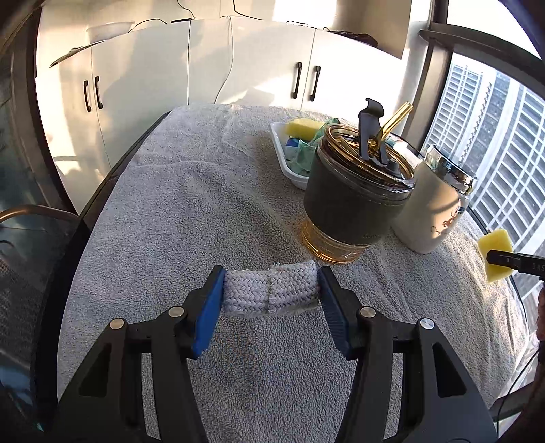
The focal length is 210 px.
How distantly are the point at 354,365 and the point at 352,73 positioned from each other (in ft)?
2.55

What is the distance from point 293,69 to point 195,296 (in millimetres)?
691

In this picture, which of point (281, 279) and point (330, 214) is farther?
point (330, 214)

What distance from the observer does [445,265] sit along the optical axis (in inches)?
8.10

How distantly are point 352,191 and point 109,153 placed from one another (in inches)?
35.46

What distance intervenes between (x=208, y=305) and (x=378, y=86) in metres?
0.84

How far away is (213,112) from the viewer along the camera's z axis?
1.562 feet

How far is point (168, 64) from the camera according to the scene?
0.47 m

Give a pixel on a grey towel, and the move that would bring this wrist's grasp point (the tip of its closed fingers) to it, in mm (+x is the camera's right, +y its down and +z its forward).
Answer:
(177, 211), offset (-104, -42, 90)

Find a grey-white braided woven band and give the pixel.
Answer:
(273, 288)

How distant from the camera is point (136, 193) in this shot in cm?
23.5

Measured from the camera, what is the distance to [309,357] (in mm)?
131

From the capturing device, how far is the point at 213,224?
0.21 m

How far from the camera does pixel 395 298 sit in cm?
17.1

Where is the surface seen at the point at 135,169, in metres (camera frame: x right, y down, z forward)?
(-0.204, -0.073, 0.265)

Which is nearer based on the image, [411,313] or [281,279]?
[281,279]

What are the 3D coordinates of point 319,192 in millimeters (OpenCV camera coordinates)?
(37, -20, 156)

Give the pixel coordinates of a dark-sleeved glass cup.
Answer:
(354, 201)

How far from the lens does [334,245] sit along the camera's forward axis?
174 millimetres

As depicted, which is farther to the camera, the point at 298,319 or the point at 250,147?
the point at 250,147
